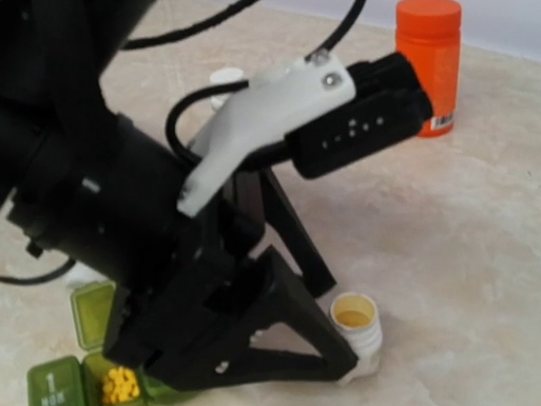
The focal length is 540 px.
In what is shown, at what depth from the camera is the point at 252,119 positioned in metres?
0.177

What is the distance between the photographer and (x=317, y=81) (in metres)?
0.176

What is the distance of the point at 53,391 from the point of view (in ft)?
0.816

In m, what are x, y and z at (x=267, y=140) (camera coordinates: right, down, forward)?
(-0.001, -0.021, 0.177)

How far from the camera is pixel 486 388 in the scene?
253mm

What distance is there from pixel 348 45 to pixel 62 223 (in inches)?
19.65

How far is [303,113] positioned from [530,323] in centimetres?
19.7

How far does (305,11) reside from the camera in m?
0.757

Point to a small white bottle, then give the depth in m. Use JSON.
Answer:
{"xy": [356, 331], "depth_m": 0.236}

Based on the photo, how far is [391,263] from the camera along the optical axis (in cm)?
33.0

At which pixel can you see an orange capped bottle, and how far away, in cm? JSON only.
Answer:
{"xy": [428, 62], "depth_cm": 39.5}

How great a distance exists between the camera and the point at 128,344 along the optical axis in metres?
0.185

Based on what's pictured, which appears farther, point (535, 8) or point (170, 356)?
point (535, 8)

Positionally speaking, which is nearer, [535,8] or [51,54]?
[51,54]

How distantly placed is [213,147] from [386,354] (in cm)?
15.9

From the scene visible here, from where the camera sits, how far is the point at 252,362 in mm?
216

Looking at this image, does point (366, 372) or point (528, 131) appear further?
point (528, 131)

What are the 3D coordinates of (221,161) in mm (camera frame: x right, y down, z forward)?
(-16, -14, 181)

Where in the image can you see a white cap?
(225, 76)

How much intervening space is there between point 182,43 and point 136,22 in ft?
1.821

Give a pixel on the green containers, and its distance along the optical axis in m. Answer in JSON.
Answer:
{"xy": [96, 385], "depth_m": 0.269}
